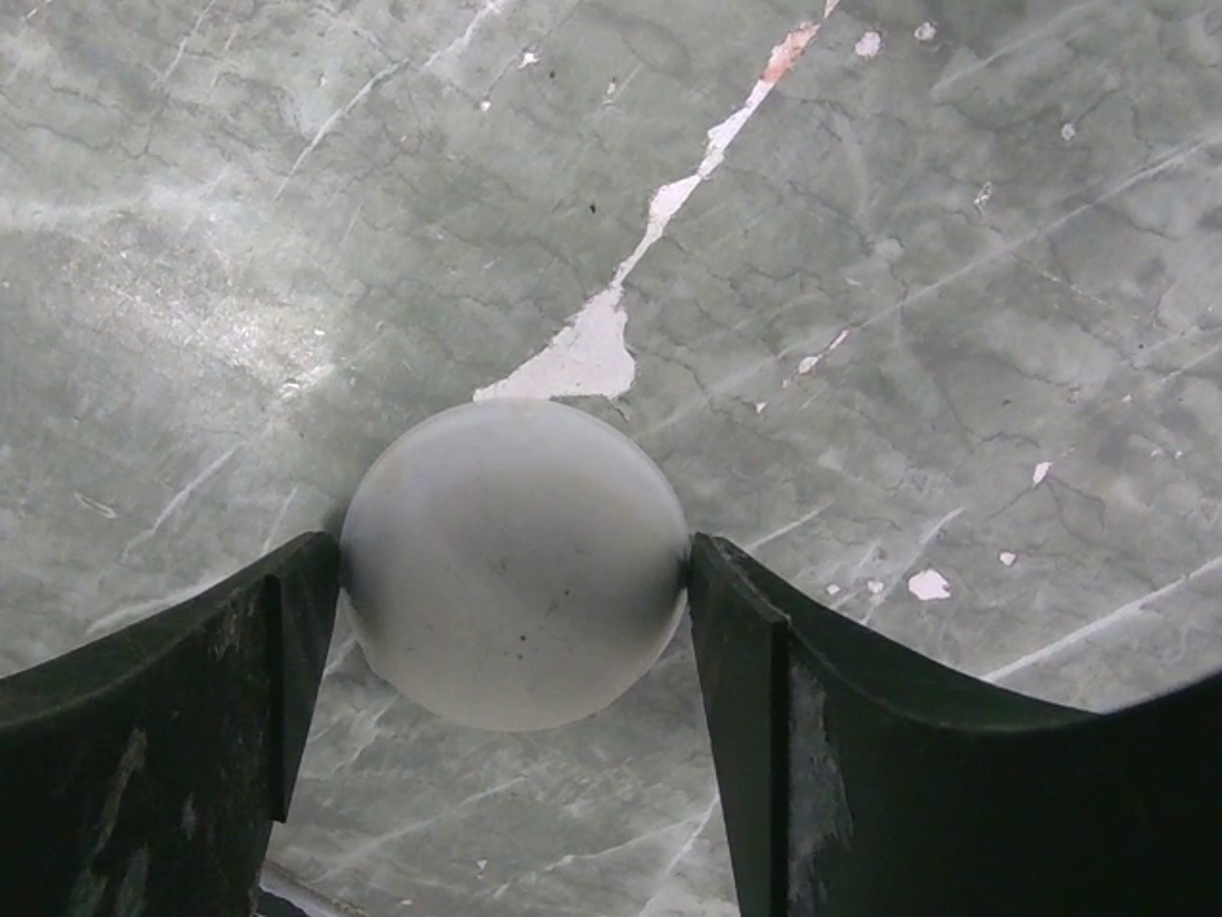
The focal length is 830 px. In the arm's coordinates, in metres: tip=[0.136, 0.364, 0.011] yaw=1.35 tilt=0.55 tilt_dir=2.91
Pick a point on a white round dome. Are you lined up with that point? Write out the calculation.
White round dome: at (514, 524)
Spot straight below the gripper: (511, 558)
Offset right in the picture ≈ 0.001 m
Offset up in the picture ≈ 0.009 m
Picture right, in the arm's axes = (cos(yaw), sin(yaw)) = (cos(1.35), sin(1.35)) = (0.219, 0.976)
Picture up, in the arm's axes = (-sin(yaw), cos(yaw)) = (-0.976, 0.219)
Move = offset right * picture right + offset up * picture up = 0.001 * (0.219, 0.976) + 0.009 * (-0.976, 0.219) = (-0.009, 0.003) m
New position = tip + move = (0.136, 0.364) + (-0.009, 0.003) = (0.127, 0.367) m
Distance to move = sqrt((-0.009)^2 + 0.003^2) = 0.009 m
Lined up (within 0.02 m)? 0.009 < 0.02, so yes
